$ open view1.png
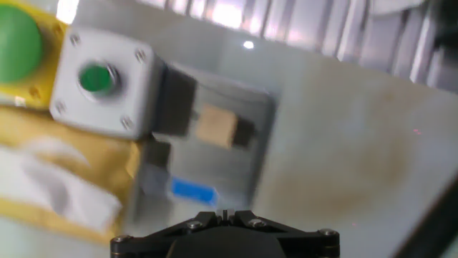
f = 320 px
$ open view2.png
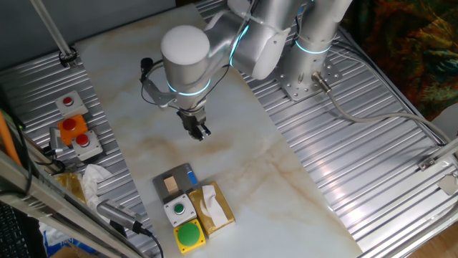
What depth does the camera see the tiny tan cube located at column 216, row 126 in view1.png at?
28.2 cm

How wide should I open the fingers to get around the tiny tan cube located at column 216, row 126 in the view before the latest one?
3.5 cm

